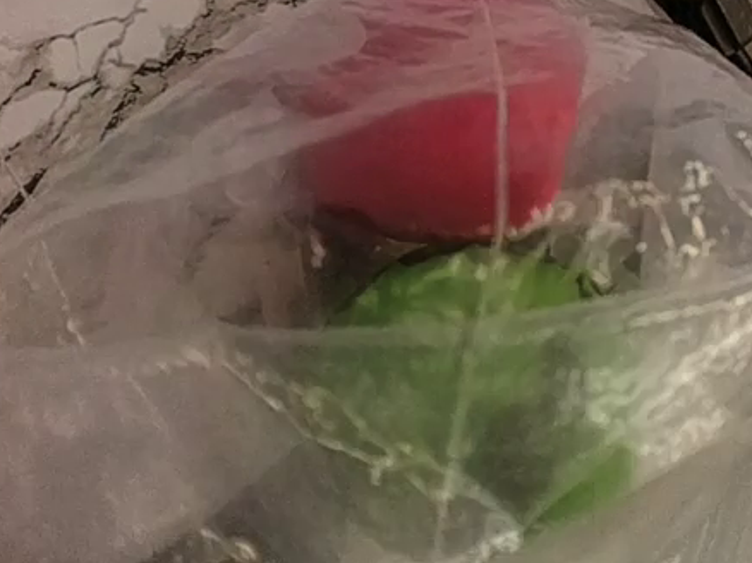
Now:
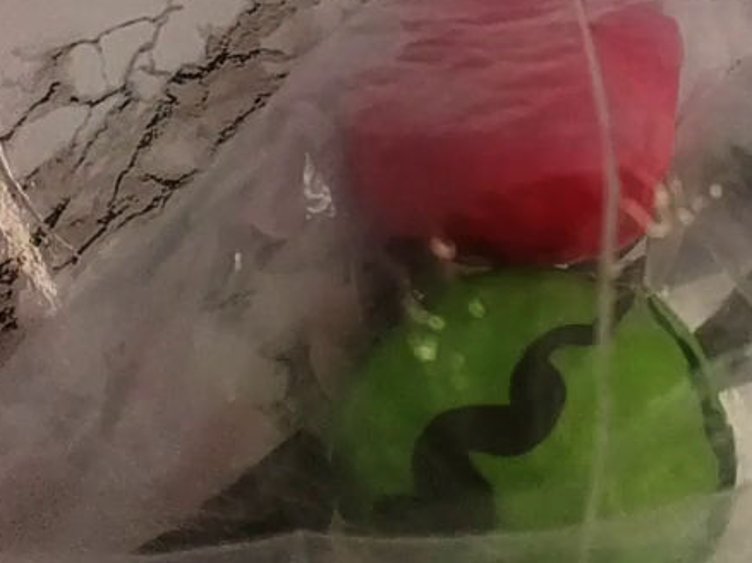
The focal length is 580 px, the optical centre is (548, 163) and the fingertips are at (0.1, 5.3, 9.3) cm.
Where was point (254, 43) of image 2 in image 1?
[208, 44]
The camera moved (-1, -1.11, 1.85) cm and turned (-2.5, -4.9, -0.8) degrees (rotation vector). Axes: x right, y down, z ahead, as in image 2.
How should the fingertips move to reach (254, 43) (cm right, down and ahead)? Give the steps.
Same point in image 1: (208, 44)
Lens distortion: too large to triangulate
Depth by eye ~ 12.5 cm
Right of the camera ~ -7.0 cm
Down from the camera ~ -2.9 cm
Offset = (right, down, depth) - fingertips = (-7.0, -2.9, 12.5) - (0.1, 5.3, 9.3) = (-7.1, -8.2, 3.2) cm
Between the fingers? no
